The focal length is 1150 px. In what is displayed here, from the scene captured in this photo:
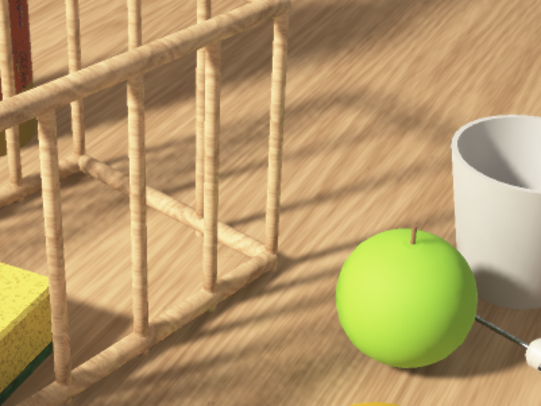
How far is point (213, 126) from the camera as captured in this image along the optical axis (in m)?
0.553

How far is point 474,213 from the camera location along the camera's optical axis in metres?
0.600

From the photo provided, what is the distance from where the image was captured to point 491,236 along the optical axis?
0.598 metres

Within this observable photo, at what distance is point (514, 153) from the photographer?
2.127ft

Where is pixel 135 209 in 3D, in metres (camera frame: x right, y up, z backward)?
(-0.062, -0.003, -0.533)

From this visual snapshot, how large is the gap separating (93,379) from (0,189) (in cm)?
18.0

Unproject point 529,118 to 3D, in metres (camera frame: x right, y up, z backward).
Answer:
(0.145, 0.048, -0.640)

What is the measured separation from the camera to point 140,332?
1.869 ft

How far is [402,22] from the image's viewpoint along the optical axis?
96.5 cm

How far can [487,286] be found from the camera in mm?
620

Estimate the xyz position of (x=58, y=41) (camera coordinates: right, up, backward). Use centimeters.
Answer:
(-16.7, 12.8, -90.3)

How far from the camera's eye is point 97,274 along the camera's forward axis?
63.6 centimetres

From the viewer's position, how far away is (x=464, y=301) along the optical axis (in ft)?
1.800
